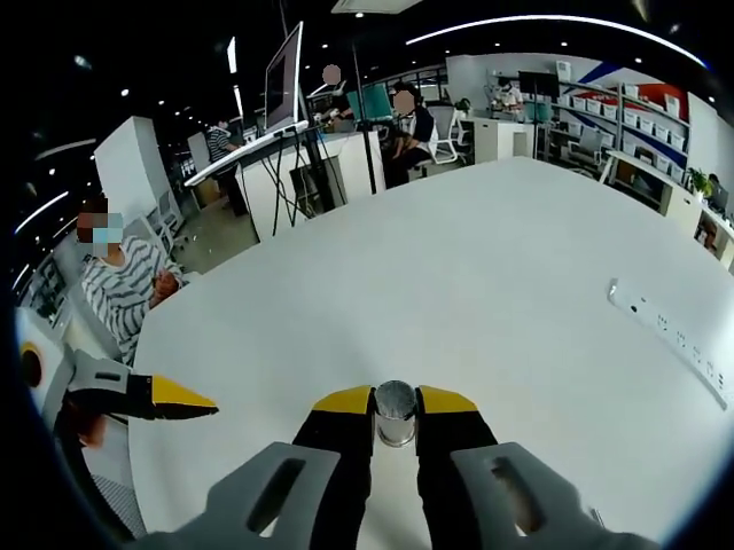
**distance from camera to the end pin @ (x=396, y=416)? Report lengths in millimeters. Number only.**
95

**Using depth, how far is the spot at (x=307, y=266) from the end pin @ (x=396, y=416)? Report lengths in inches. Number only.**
9.7

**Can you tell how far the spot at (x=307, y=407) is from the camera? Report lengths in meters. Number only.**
0.160

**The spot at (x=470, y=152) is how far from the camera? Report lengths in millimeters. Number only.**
2877

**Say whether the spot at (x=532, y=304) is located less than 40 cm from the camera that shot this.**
Yes.

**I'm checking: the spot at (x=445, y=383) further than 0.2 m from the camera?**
No.

